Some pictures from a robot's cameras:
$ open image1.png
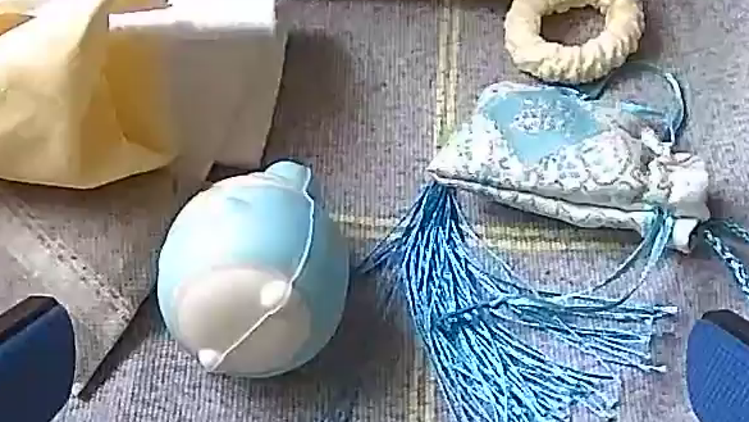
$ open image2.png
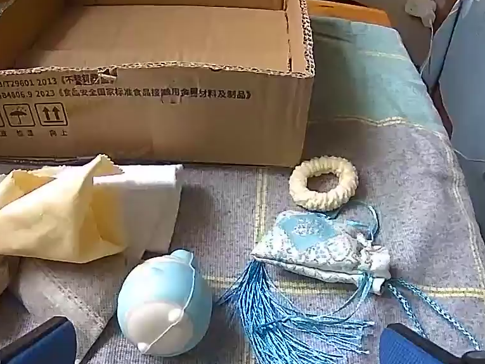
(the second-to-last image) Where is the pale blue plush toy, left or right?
left

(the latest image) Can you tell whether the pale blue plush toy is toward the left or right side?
left

